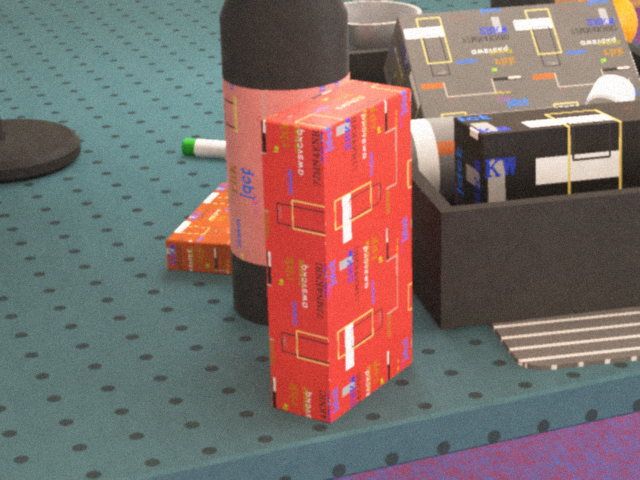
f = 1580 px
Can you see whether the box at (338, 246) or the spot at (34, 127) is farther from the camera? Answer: The spot at (34, 127).
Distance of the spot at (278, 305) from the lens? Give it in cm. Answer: 83.8cm.
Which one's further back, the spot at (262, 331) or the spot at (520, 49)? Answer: The spot at (520, 49).
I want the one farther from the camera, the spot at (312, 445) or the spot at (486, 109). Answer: The spot at (486, 109).
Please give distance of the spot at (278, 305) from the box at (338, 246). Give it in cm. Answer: 4.9cm.
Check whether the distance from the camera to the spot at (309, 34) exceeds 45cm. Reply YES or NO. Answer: YES.
